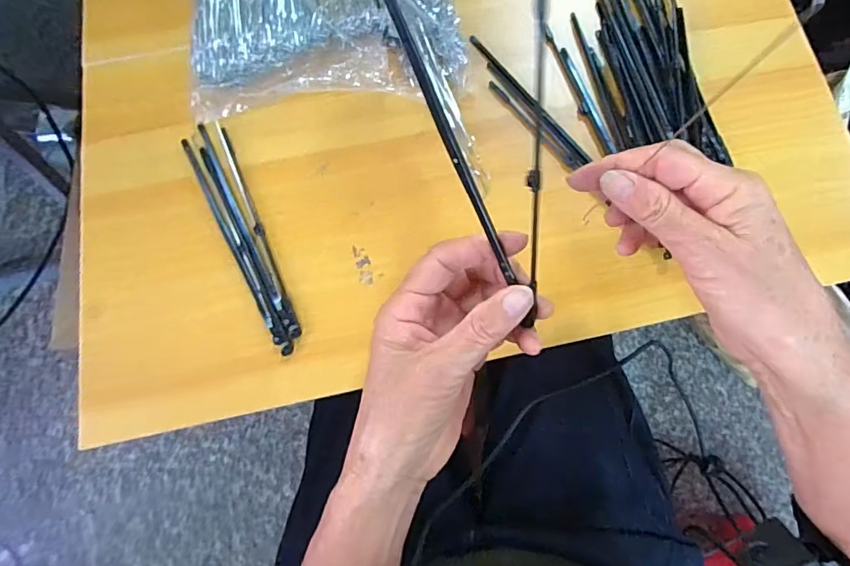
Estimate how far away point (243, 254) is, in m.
0.355
